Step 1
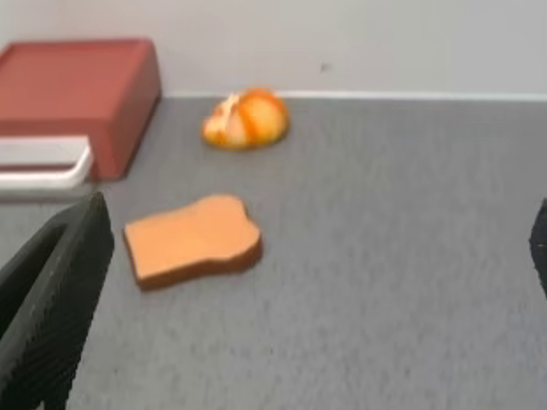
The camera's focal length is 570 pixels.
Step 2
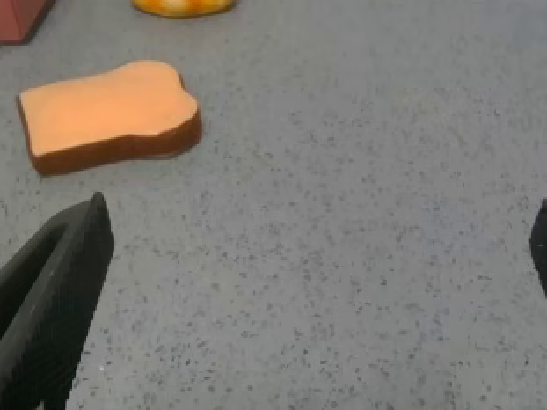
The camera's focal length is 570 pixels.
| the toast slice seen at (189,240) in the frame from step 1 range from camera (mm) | 521 |
